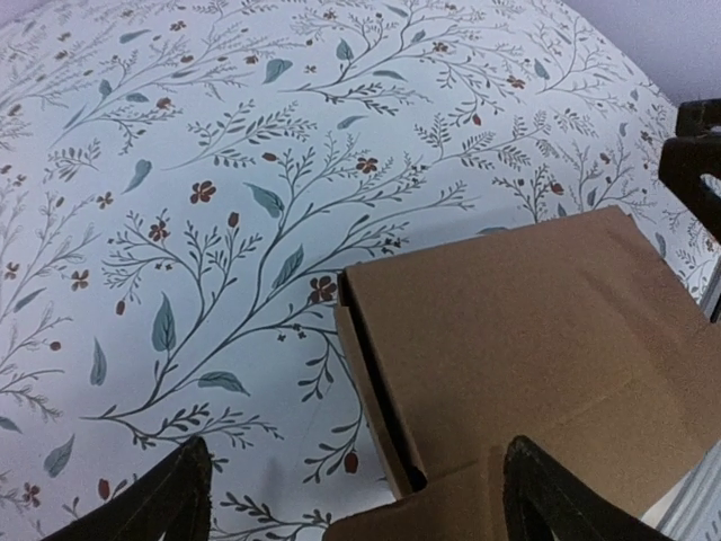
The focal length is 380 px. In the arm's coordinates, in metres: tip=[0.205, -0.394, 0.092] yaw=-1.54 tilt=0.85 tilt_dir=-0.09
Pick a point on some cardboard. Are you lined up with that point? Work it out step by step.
Cardboard: at (554, 331)
Spot straight below the gripper: (332, 444)
Error right in the picture ≈ 0.083 m
Error up in the picture ≈ 0.042 m
Picture right, in the arm's axes = (cos(yaw), sin(yaw)) = (cos(-1.54), sin(-1.54)) = (0.031, -1.000)
Picture up, in the arm's axes = (-sin(yaw), cos(yaw)) = (1.000, 0.031)
Move = error right · picture right + error up · picture up = 0.083 · (0.031, -1.000) + 0.042 · (1.000, 0.031) = (0.045, -0.082) m
New position = tip + move = (0.205, -0.394) + (0.045, -0.082) = (0.250, -0.476) m
Distance to move = √(0.045² + (-0.082)²) = 0.094 m
Lined up (within 0.02 m)? 0.094 ≥ 0.02, so no
